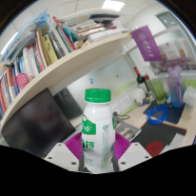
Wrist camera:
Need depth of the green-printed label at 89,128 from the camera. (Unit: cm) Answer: Somewhere near 10.1 cm.
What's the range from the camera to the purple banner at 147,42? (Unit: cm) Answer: 28.9 cm, roughly.
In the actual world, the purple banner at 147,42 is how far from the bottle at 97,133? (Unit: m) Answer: Roughly 0.460 m.
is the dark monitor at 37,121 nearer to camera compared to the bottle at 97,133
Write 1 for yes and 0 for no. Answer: 0
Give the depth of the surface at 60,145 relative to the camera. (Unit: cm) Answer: The depth is 8.6 cm.
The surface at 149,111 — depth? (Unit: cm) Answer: Around 46.4 cm.
